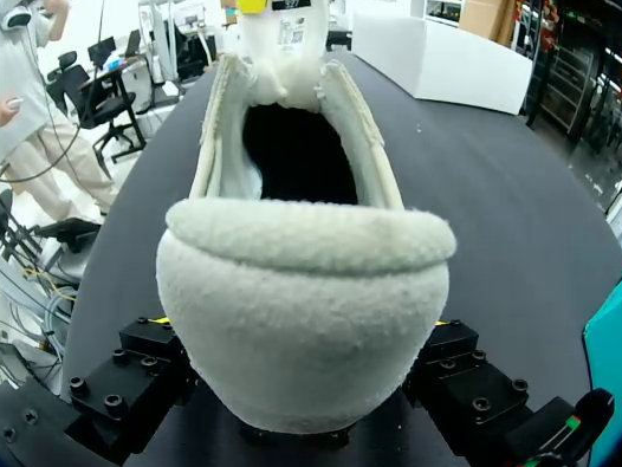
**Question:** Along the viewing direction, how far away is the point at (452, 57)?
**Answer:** 283 millimetres

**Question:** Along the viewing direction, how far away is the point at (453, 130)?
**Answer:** 285 millimetres

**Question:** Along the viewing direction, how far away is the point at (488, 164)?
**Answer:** 237 millimetres

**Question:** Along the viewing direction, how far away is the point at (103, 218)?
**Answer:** 1122 millimetres

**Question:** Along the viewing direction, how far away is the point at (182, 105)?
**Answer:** 337 millimetres

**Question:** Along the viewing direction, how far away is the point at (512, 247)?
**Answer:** 163 millimetres

